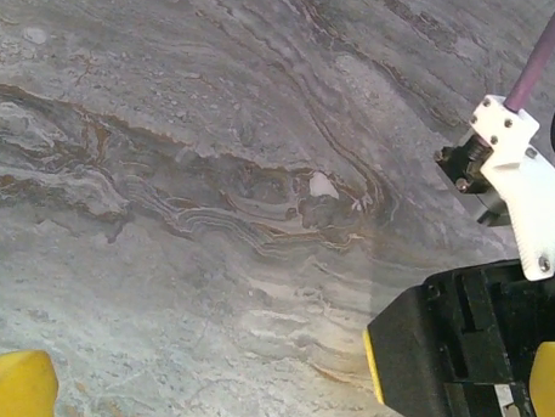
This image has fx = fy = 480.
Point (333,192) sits 30.3 cm from the camera.
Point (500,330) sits 17.3 cm from the camera.
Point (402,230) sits 32.1 cm from the camera.
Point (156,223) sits 23.5 cm from the camera.
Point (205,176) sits 26.0 cm from the camera.
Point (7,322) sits 18.7 cm from the camera.
